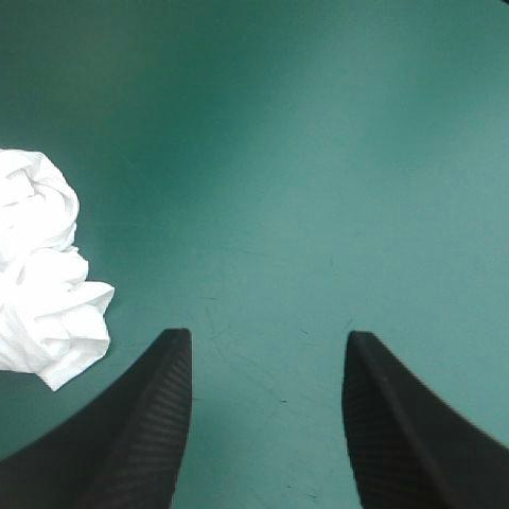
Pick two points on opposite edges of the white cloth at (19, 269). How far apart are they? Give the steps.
Actual span ≈ 17.7 cm
Edges: (19, 151), (19, 371)
Span in the image = 371 - 151 = 220 px
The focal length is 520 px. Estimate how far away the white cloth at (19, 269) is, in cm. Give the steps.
Distance = focal length * actual span / span in the image = 520 * 17.7 / 220 = 41.8 cm
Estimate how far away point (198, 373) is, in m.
0.40
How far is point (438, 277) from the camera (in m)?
0.46
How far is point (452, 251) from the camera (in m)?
0.47
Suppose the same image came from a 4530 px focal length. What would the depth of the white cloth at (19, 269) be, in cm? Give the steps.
Distance = focal length * actual span / span in the image = 4530 * 17.7 / 220 = 364.5 cm
